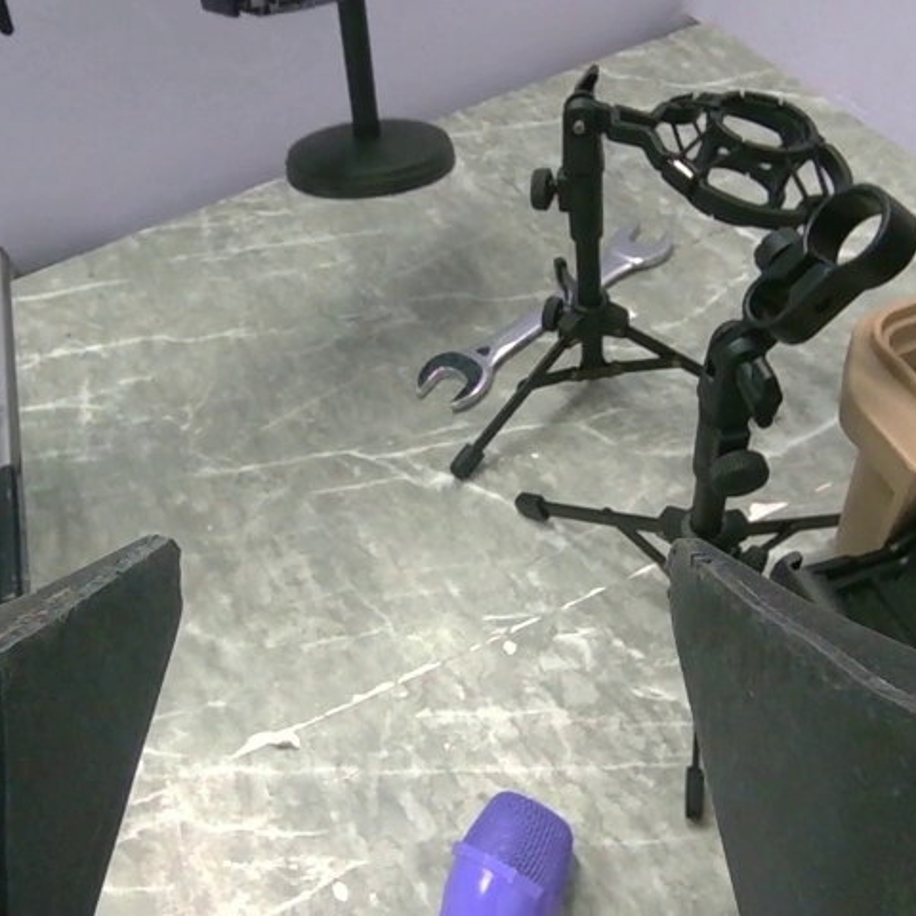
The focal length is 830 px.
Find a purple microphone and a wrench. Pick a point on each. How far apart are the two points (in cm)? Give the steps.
Purple microphone: pixel (512, 853), depth ≈ 33.6 cm
Wrench: pixel (636, 256), depth ≈ 60.5 cm
Gap across the image ≈ 32.6 cm
Depth gap = 60.5 − 33.6 = 26.9 cm
Distance = √(gap across the image² + depth gap²) = √(32.6² + 26.9²) = 42.3 cm
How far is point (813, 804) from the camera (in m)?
0.089
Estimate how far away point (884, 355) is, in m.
0.297
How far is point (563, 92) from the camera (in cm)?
77.2
